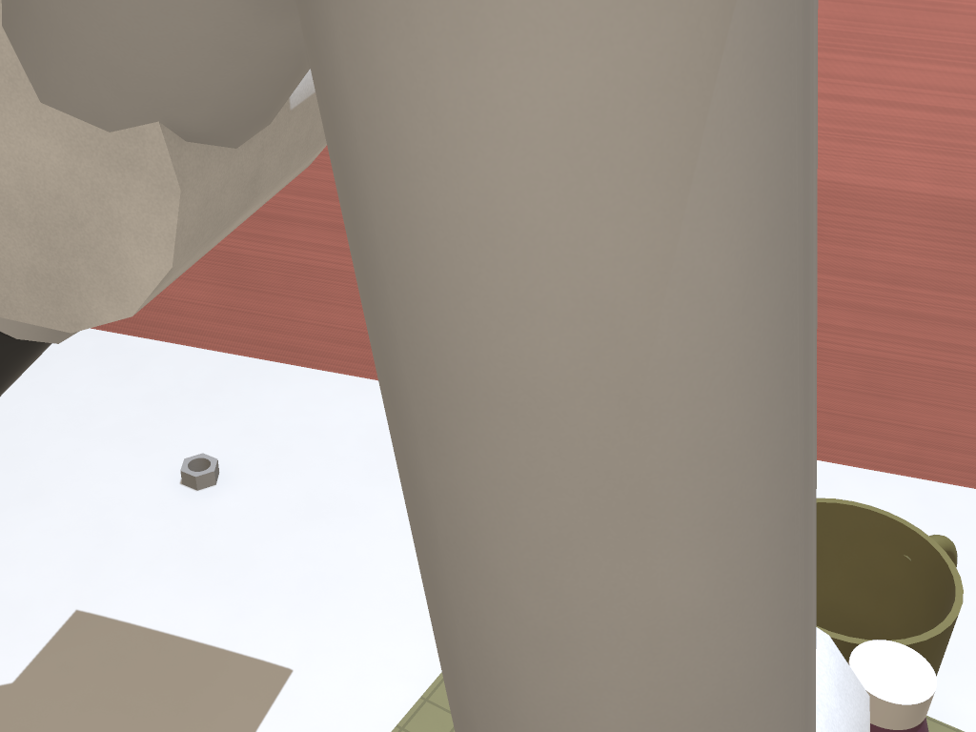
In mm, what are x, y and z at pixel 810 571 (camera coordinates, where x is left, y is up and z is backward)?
(-62, -40, -221)

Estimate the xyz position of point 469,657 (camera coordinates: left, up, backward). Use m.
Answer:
(0.003, -0.055, -0.214)

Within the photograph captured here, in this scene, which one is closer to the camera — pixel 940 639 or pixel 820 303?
pixel 940 639

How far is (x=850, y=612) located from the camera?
532mm

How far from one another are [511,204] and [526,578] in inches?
2.65

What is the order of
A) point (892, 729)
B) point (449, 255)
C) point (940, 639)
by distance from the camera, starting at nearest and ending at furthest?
point (449, 255) < point (892, 729) < point (940, 639)

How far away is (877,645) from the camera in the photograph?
413 mm

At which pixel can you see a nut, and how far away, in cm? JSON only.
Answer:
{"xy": [199, 472], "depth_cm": 64.6}

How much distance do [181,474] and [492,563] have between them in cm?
48.6

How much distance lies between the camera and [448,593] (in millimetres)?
210

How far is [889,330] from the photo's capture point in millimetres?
787

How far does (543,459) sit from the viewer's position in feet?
0.584

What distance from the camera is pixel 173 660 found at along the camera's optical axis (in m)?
0.542

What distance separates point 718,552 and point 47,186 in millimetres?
202

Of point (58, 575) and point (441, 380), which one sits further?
point (58, 575)

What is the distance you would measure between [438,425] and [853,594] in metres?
0.396

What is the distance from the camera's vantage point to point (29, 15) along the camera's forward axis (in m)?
0.259

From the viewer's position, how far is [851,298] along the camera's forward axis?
0.782m
